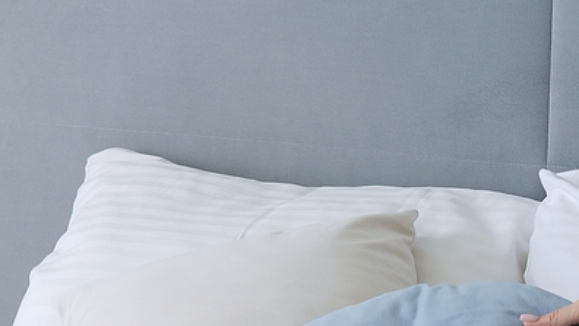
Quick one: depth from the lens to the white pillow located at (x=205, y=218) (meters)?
Close to 2.11 metres.
